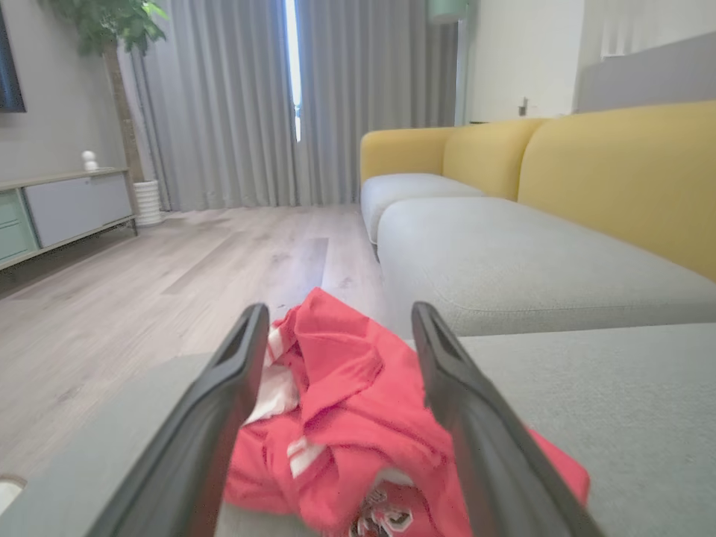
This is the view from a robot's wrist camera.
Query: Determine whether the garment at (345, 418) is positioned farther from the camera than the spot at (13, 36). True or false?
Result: False.
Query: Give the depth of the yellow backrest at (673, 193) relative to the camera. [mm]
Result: 845 millimeters.
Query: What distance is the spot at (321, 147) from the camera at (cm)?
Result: 352.3 centimeters.
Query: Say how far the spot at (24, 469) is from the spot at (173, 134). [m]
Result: 3.387 meters.
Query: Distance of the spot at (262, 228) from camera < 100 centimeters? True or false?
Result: False.
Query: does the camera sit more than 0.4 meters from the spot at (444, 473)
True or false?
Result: False.
